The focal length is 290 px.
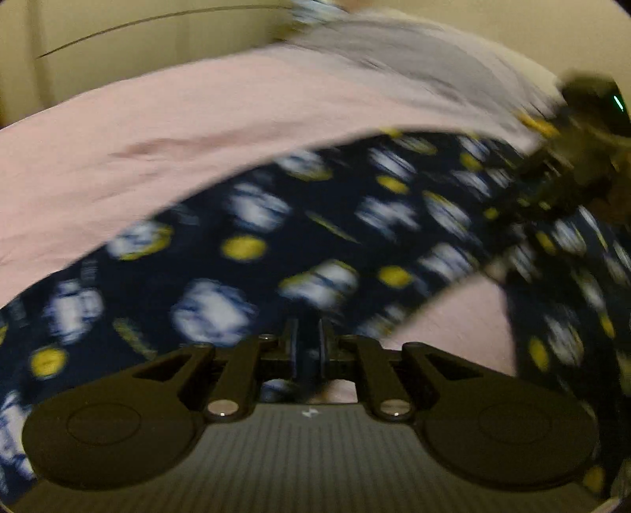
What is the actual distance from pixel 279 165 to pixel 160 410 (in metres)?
0.274

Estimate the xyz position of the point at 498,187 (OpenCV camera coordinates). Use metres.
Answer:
(0.249, -0.090, 0.321)

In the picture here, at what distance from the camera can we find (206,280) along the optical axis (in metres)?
0.194

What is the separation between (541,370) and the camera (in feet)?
0.479

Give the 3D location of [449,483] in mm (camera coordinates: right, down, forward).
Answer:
(24, 39, 34)

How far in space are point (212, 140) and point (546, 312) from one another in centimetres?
40.7

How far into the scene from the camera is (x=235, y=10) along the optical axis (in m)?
1.296

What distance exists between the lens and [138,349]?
0.152 metres

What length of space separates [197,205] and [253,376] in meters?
0.206

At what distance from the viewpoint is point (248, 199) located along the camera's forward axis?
25.3 centimetres

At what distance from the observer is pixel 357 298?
7.69 inches

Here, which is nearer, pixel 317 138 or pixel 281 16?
pixel 317 138

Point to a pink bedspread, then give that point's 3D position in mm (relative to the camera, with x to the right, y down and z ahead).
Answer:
[157, 130], at (-221, -178, 349)

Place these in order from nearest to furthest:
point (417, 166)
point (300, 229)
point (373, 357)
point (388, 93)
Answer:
point (373, 357)
point (300, 229)
point (417, 166)
point (388, 93)

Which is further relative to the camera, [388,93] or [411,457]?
[388,93]

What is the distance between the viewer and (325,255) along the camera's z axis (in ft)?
0.716

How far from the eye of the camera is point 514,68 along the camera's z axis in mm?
770

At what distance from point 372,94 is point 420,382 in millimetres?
591

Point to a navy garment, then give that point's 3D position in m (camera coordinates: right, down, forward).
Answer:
[299, 236], at (-0.009, -0.014, 0.229)
